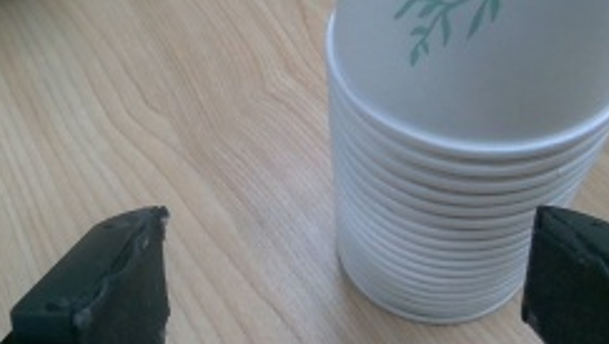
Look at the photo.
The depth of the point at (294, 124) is 24.7 centimetres.
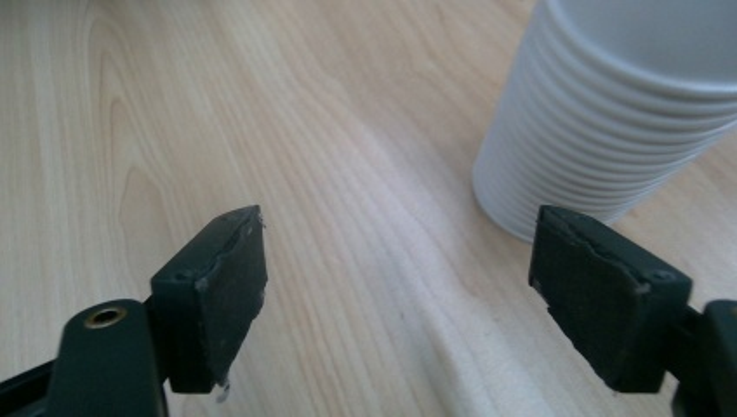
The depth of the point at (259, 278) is 9.5 centimetres.
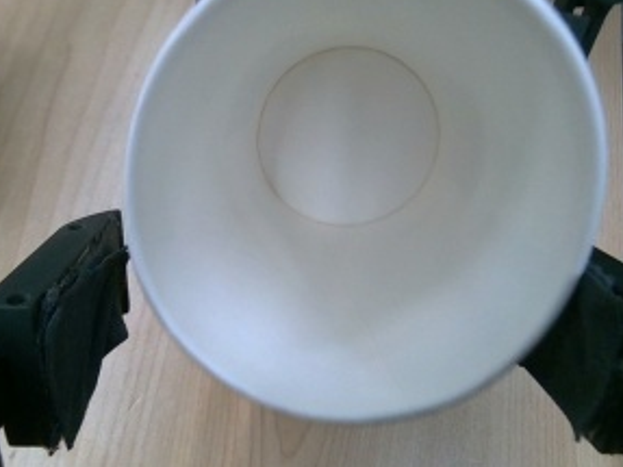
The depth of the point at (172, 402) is 16.7 centimetres.
